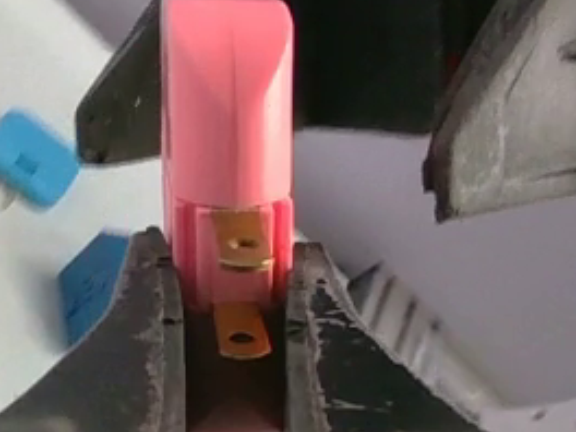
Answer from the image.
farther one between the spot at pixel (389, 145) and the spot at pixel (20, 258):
spot at pixel (389, 145)
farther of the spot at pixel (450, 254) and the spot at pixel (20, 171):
spot at pixel (450, 254)
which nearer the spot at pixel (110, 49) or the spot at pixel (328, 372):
spot at pixel (328, 372)
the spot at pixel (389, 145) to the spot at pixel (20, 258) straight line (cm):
34.6
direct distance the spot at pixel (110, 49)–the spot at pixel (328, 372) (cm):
74.2
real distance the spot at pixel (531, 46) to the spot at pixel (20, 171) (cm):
51.9
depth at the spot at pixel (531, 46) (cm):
15.1
